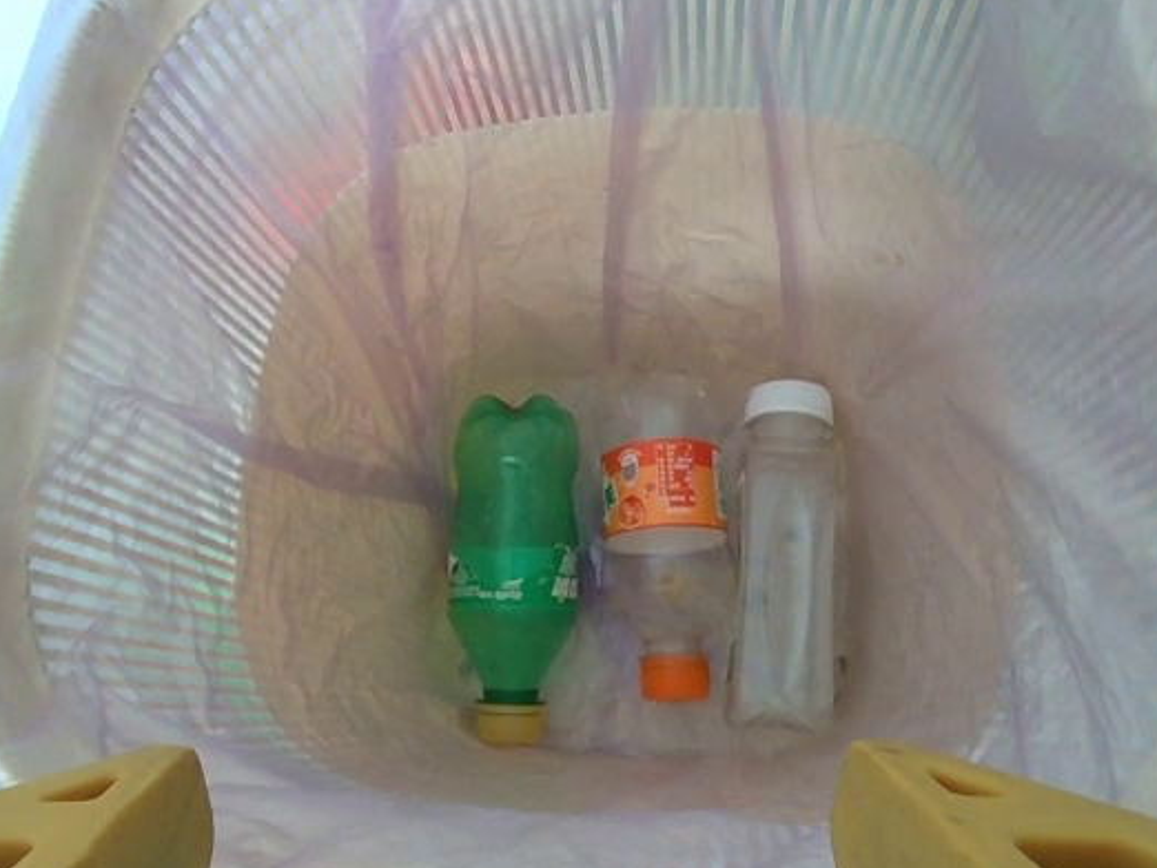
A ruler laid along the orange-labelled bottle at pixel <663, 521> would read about 0.166 metres.
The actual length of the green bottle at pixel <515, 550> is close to 0.157 metres.
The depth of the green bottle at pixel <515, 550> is 0.402 metres.
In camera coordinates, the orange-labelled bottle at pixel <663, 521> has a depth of 0.393 metres.
